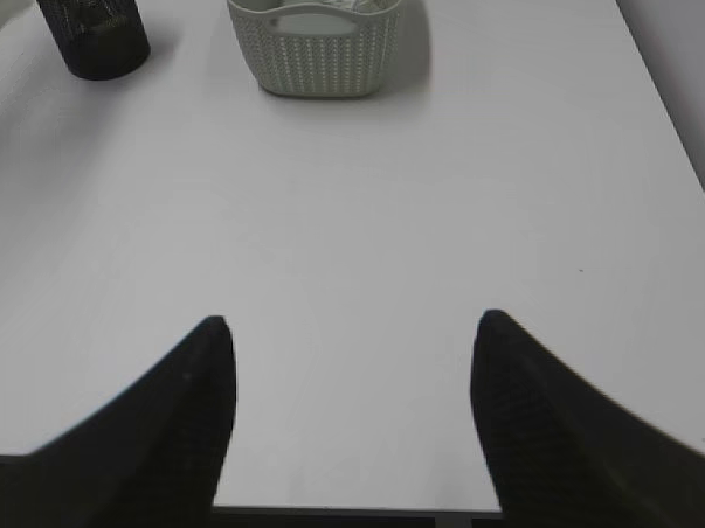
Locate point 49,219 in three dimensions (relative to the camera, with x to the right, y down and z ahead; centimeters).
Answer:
(-22.4, -3.4, 43.1)

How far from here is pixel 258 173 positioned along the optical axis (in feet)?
1.490

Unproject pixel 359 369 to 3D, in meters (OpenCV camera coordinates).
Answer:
(0.004, 0.065, 0.356)

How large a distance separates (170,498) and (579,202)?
405mm

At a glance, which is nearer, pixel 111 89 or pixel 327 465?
pixel 327 465

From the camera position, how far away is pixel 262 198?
17.27 inches

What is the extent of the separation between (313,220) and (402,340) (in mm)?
117

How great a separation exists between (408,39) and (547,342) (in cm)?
33.7

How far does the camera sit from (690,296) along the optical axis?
0.381 m

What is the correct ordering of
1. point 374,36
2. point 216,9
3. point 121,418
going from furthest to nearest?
point 216,9
point 374,36
point 121,418

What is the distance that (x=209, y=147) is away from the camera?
1.548ft

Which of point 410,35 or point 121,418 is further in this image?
point 410,35

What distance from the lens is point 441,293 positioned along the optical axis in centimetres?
38.6

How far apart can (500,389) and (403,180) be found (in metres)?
0.356

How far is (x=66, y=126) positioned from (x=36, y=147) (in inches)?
1.18

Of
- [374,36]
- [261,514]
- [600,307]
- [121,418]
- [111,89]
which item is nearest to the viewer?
[121,418]

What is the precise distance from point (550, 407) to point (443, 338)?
28.6 centimetres

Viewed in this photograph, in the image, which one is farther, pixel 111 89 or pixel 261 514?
pixel 111 89

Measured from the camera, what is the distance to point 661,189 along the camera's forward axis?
17.13 inches

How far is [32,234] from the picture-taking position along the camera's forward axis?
0.422m

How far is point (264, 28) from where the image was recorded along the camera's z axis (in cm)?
44.6

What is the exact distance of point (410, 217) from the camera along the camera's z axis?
1.394 feet

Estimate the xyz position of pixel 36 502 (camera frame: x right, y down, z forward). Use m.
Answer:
(-0.034, 0.025, 0.064)
